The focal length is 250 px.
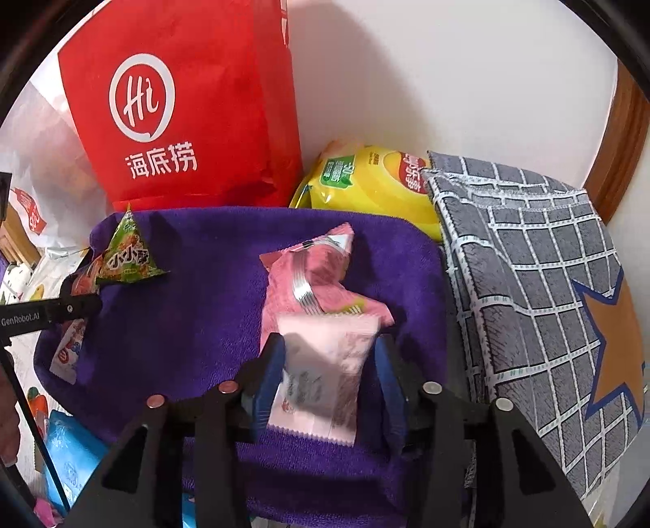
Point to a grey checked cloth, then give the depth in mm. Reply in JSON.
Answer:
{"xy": [536, 284], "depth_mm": 157}

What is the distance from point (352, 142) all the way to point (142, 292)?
0.870 feet

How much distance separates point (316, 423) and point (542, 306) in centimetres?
18.8

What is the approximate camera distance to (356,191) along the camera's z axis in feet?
0.672

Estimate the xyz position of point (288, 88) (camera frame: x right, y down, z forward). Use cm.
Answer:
(-3.8, -17.0, 17.9)

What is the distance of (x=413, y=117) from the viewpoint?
0.761 feet

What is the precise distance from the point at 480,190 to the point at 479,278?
0.118 m

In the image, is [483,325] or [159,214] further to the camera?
[159,214]

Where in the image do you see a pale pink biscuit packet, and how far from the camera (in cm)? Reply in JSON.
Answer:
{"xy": [325, 370], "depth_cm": 11.5}

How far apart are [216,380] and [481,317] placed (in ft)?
0.544

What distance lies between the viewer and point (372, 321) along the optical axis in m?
0.117

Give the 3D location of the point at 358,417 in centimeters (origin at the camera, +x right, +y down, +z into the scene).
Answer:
(1.7, 8.1, 12.7)

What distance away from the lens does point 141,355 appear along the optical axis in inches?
5.87

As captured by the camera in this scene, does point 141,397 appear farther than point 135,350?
No

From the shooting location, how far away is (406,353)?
0.133 metres

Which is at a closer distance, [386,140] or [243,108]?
[243,108]

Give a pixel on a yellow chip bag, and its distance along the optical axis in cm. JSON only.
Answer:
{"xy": [373, 183], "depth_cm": 20.9}

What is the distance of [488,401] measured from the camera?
0.330 ft

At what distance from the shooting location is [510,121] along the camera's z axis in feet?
0.673

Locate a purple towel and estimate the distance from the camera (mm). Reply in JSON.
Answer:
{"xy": [211, 284], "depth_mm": 189}

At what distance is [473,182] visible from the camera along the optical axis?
0.646 ft

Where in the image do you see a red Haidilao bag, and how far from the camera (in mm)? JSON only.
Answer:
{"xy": [182, 106], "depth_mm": 128}

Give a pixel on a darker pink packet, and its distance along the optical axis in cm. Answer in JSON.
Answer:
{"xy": [316, 276], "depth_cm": 13.8}
